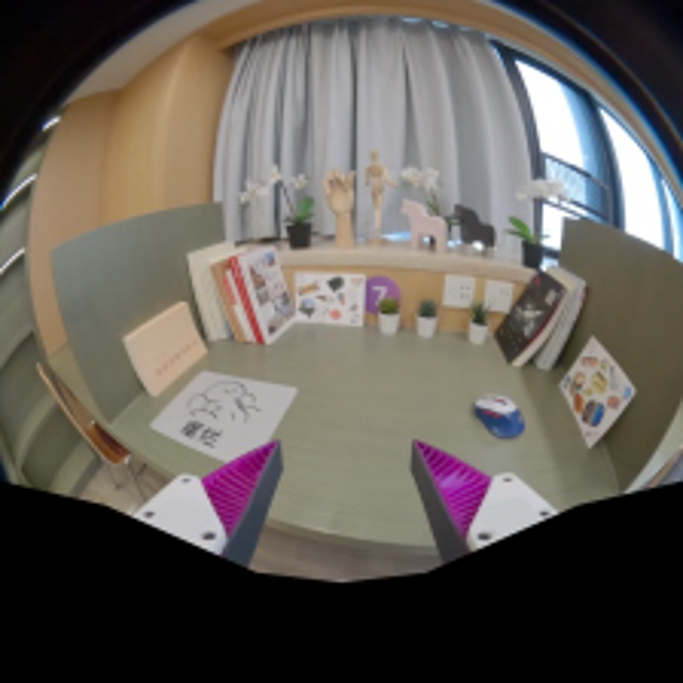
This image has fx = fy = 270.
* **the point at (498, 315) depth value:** 26 in
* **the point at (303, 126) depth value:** 35 in
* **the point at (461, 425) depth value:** 16 in
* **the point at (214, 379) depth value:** 22 in
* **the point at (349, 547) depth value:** 11 in
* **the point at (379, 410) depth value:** 18 in
